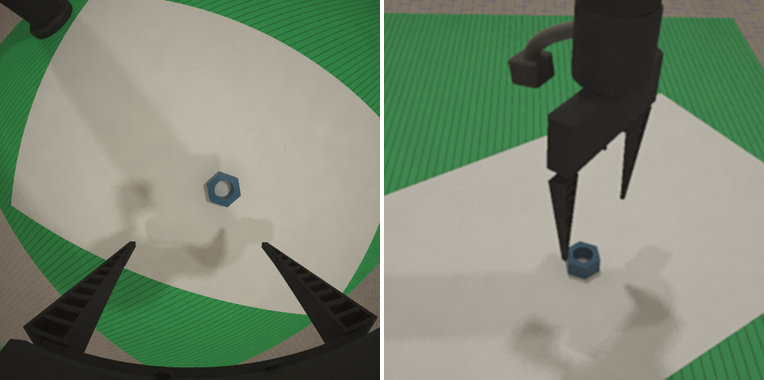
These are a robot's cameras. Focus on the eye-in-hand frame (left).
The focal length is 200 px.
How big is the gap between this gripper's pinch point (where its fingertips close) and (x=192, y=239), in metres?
0.118

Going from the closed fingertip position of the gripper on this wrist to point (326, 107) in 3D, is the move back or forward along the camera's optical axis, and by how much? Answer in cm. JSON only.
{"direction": "forward", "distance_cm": 8.4}

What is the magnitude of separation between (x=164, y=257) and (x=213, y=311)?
0.136 metres

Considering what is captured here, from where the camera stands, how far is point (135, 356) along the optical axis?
1.054 ft

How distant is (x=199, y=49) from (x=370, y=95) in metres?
0.325

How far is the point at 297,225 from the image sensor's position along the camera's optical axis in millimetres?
270

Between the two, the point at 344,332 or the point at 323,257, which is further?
the point at 323,257

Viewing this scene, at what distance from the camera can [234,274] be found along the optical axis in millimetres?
282

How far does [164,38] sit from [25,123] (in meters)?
0.264

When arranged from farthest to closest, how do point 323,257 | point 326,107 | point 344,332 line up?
point 323,257, point 326,107, point 344,332

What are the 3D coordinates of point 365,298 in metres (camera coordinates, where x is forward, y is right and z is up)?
(1.387, 1.968, -1.221)

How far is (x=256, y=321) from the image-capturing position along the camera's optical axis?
0.301 meters

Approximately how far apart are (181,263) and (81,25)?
0.419 meters

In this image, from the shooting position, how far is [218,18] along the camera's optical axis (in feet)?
0.720

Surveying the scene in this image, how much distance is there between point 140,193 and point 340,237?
0.341 m

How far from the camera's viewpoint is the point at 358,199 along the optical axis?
26.4 centimetres

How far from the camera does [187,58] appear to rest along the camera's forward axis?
23.2cm

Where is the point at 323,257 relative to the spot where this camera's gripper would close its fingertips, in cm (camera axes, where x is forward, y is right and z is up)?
(12.4, 22.5, -7.3)

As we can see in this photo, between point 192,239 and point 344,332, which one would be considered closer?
point 344,332

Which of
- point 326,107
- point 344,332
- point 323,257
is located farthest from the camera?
point 323,257

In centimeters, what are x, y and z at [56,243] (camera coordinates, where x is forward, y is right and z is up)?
(27.6, -22.5, -9.0)

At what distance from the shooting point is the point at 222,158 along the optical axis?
0.835 feet

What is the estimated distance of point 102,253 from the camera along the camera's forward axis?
0.277m

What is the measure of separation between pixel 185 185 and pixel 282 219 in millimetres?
149

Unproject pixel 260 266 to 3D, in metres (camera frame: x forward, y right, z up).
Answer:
(0.280, 0.108, -0.118)
